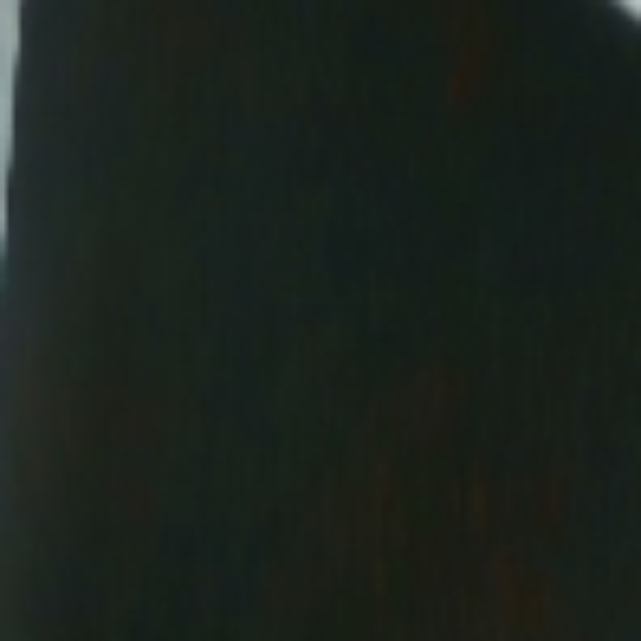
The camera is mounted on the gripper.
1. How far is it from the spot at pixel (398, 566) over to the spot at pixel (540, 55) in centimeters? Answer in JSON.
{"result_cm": 10.2}
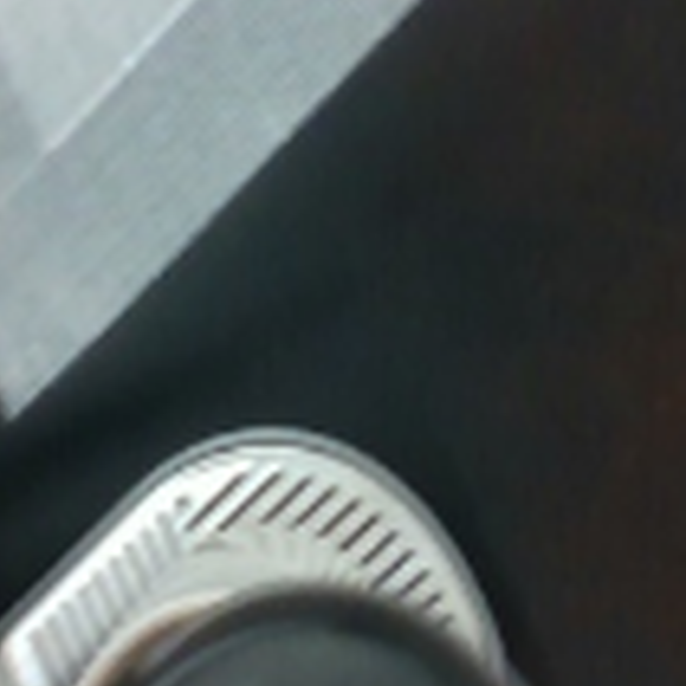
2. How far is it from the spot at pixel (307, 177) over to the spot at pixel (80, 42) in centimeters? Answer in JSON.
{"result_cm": 7.7}
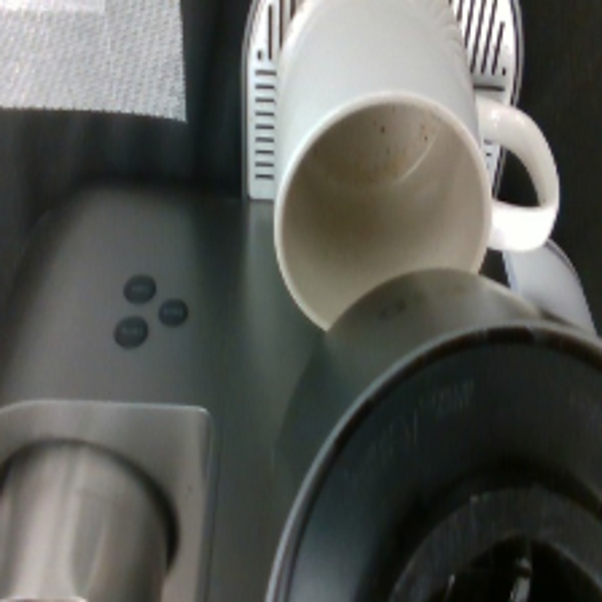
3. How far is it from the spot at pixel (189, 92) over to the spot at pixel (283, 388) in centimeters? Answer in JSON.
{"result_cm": 14.0}
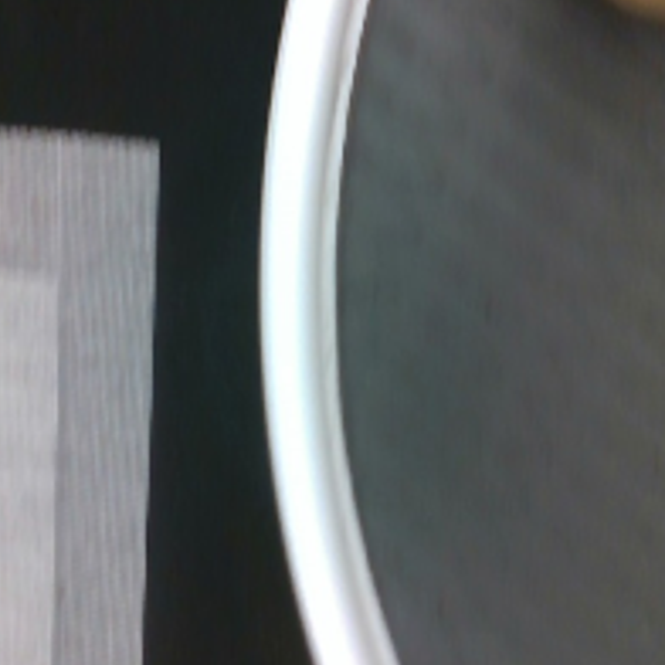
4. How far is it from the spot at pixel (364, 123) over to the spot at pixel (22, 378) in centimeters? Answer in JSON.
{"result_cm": 24.0}
